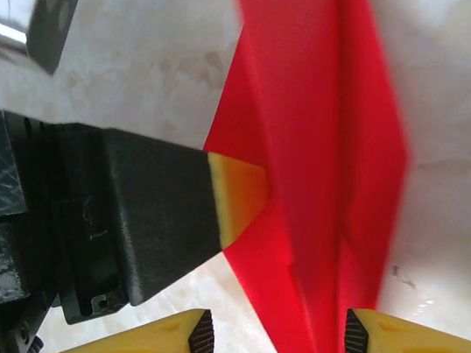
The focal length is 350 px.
the bright red creased paper plane horizontal side vs hand	right
tool tip to the bright red creased paper plane along axis (cm)	8.1
Own-frame vertical end effector shift toward the bright red creased paper plane	up
